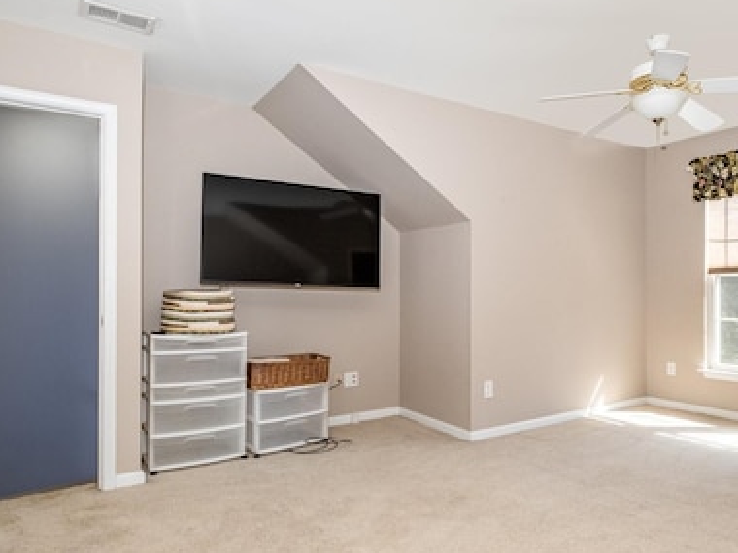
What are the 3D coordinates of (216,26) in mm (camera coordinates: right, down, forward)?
(-734, -1252, 3083)

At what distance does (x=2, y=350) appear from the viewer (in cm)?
389

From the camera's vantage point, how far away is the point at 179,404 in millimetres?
3596

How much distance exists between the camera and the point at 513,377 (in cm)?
422

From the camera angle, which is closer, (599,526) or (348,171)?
(599,526)

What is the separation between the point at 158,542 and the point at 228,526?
280 millimetres

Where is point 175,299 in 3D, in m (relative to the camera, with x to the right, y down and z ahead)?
(-1.10, 0.14, 3.62)

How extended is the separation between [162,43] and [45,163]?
1.30 metres

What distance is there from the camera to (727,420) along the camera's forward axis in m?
4.24

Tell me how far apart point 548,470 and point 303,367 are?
171 cm

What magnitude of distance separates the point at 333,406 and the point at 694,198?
3.48 m

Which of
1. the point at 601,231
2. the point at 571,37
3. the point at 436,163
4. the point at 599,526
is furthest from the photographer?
the point at 601,231

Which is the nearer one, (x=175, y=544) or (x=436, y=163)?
(x=175, y=544)

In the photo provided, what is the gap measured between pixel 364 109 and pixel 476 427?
231cm

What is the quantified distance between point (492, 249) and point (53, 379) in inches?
119

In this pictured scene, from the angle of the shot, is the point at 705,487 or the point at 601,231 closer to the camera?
the point at 705,487

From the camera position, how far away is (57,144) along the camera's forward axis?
4.09 m

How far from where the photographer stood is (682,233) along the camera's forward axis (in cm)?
471

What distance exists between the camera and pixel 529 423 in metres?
4.26

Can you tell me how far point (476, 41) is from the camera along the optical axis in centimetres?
304

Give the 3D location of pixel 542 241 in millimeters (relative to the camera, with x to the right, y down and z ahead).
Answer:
(1399, -277, 4437)

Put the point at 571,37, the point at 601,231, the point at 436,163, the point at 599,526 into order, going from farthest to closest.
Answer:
the point at 601,231, the point at 436,163, the point at 571,37, the point at 599,526

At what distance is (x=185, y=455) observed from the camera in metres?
3.63
